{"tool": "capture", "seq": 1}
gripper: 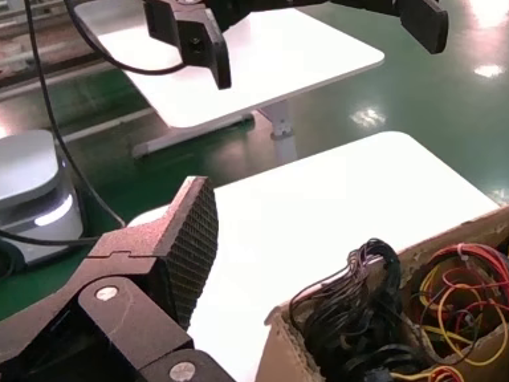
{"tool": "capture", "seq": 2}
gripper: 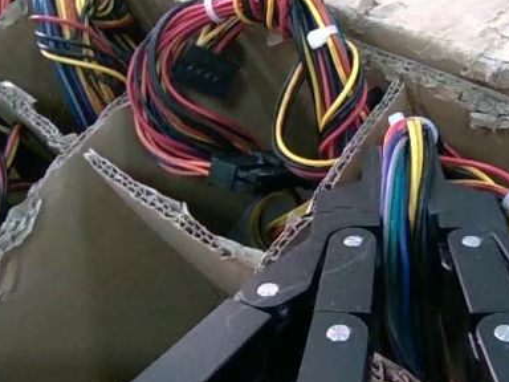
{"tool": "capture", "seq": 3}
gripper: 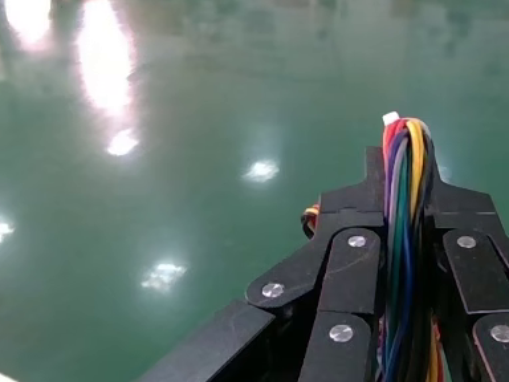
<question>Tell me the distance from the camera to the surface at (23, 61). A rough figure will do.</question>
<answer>4.0 m</answer>
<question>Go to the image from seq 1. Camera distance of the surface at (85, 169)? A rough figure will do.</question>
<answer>2.4 m</answer>
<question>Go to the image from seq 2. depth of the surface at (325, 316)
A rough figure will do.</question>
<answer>0.1 m</answer>
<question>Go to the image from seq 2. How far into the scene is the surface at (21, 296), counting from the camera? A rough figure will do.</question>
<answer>0.2 m</answer>
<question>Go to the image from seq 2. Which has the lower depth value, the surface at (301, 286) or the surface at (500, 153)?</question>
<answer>the surface at (301, 286)</answer>
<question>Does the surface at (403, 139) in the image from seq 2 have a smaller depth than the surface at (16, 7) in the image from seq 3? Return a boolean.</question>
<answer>true</answer>
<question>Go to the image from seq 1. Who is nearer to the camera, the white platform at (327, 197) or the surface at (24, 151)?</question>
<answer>the white platform at (327, 197)</answer>
